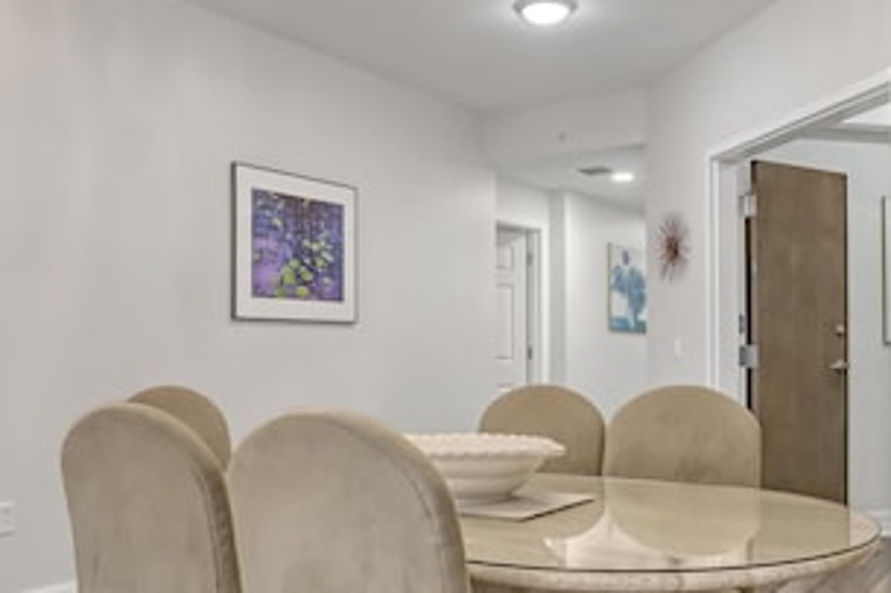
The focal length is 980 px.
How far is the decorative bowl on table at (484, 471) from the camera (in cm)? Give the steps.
Endpoints: (415, 448), (564, 448)
True size: about 28.3 cm
Size in the image = 564 - 415 = 149 px
Depth = focal length * true size / size in the image = 980 * 28.3 / 149 = 186.1 cm
